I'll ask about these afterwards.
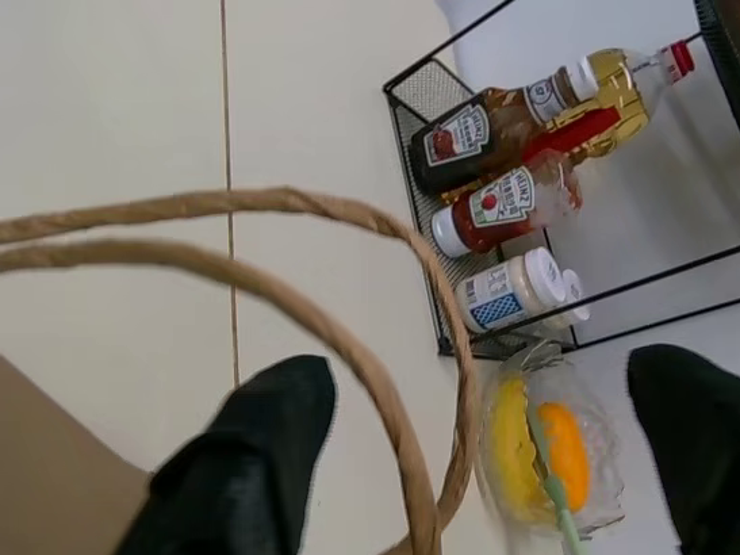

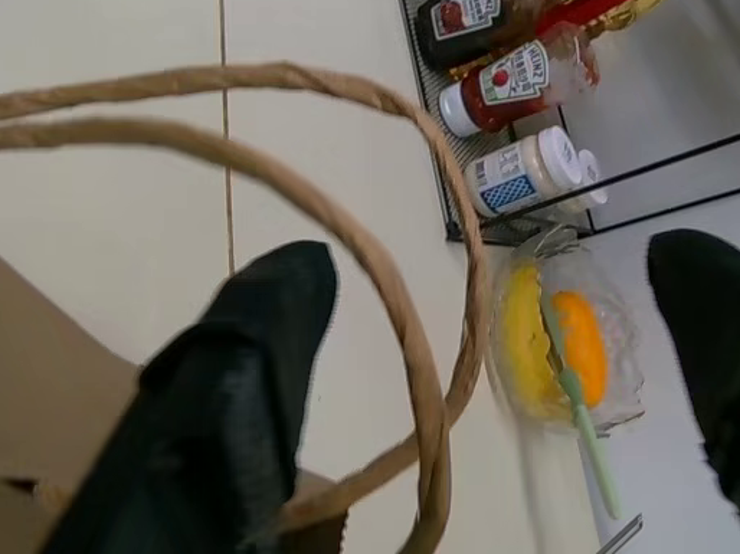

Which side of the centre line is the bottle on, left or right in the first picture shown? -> right
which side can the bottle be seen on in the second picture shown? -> right
